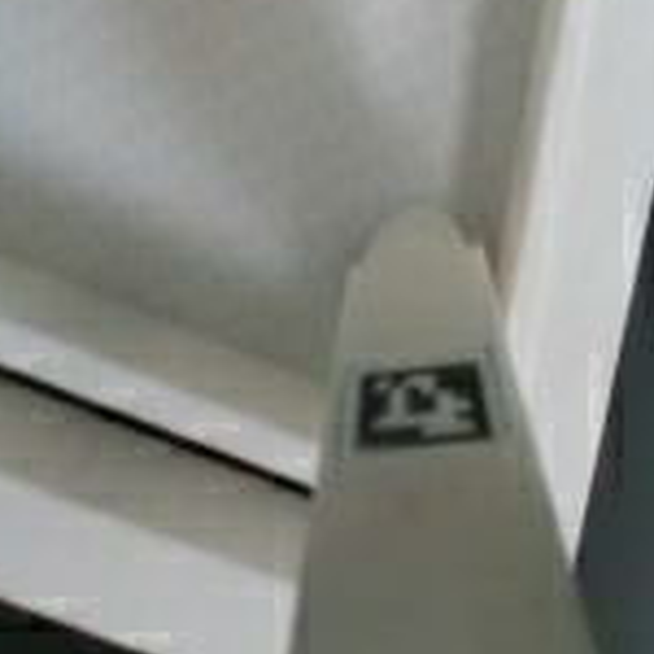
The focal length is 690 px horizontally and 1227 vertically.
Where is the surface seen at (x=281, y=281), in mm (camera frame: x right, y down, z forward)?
(-13, -7, 193)

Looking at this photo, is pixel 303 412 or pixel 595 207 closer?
pixel 595 207

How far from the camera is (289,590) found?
0.18m

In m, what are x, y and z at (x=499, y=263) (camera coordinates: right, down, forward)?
(0.044, -0.009, 0.175)

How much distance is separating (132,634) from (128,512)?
0.060 ft

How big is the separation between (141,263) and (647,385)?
0.14m

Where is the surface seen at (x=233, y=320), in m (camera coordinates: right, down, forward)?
(-0.026, -0.001, 0.196)

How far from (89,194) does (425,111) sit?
9.1 cm

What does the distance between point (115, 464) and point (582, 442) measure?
0.404 feet

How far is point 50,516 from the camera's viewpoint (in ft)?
0.60

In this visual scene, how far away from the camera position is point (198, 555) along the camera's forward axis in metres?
0.18

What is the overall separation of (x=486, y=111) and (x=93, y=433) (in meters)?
0.12

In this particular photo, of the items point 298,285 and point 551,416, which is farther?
point 298,285

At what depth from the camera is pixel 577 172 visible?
0.503 ft

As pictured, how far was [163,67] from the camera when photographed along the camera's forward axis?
18.7 cm

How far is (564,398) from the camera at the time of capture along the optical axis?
0.16 m

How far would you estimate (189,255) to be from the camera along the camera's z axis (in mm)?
194

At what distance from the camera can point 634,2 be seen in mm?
146

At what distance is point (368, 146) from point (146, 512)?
0.08 m

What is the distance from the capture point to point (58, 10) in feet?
0.61
